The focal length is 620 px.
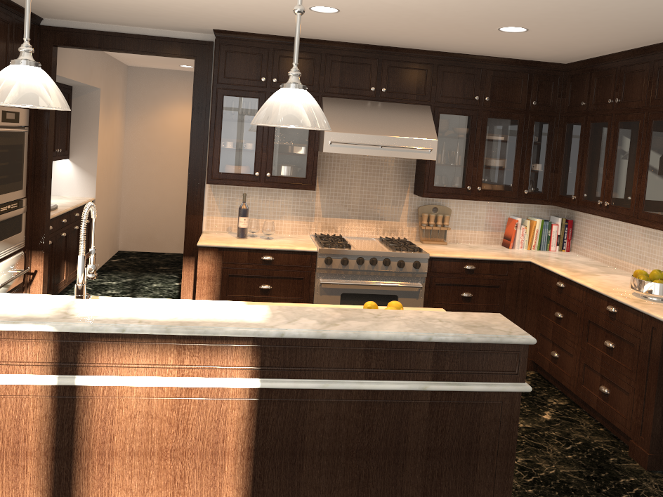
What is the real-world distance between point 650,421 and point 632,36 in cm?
239

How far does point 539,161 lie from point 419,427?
367 cm

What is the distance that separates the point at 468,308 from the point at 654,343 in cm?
174

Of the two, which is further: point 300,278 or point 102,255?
point 102,255

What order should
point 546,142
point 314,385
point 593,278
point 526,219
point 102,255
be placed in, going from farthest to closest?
point 102,255
point 526,219
point 546,142
point 593,278
point 314,385

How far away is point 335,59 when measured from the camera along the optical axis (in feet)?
16.5

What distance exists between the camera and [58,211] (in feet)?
19.3

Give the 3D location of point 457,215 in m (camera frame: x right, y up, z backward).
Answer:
(1.16, 0.30, -5.71)

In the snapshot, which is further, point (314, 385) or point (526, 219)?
point (526, 219)

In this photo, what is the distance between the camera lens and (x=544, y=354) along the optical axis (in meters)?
5.02

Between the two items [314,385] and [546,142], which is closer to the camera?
[314,385]

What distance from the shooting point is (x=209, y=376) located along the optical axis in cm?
224

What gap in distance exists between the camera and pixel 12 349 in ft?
7.02

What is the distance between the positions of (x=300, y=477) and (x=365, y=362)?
0.48m

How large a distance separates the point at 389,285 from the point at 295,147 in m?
1.37

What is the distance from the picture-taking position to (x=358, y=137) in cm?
487

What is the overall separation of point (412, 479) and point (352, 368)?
499mm

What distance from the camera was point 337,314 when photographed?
2473 mm

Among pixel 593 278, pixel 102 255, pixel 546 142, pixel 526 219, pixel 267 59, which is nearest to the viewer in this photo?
pixel 593 278

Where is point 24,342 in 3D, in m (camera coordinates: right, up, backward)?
(-1.03, -0.31, -2.14)

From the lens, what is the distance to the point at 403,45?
4.97 meters

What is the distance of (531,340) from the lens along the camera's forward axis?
7.75ft

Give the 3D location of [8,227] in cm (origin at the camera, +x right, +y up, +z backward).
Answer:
(-240, 16, -464)
